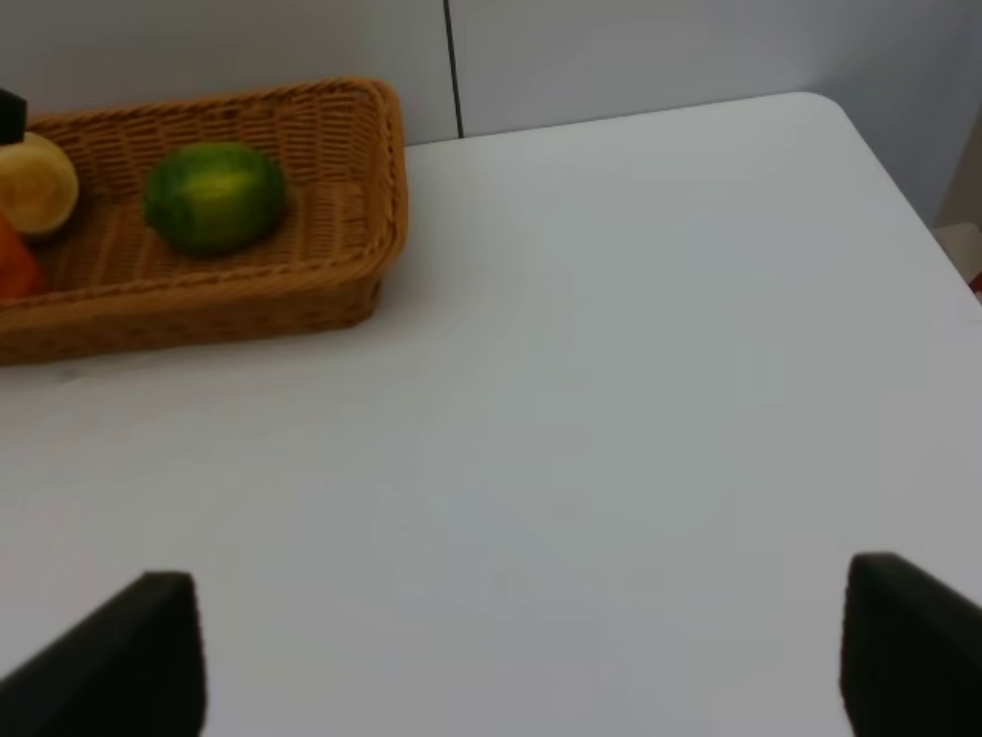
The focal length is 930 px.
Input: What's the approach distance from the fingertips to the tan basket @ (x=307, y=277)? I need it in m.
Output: 0.367 meters
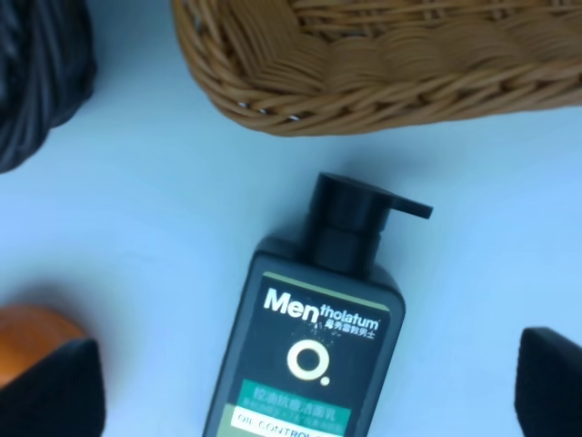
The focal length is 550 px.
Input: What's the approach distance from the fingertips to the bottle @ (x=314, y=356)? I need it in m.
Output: 0.077 meters
